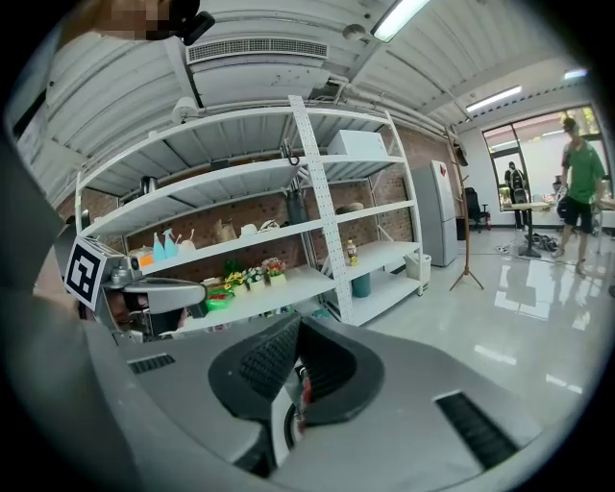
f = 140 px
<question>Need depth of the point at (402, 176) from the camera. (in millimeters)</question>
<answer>1983 mm</answer>
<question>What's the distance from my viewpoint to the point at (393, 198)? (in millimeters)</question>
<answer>1944 mm</answer>
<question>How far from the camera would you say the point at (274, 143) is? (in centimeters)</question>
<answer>121.8 cm</answer>
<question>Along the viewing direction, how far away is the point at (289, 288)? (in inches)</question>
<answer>40.0 in</answer>
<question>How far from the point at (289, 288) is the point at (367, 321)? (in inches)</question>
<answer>34.4 in</answer>
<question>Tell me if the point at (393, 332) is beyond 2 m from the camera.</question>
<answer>no</answer>
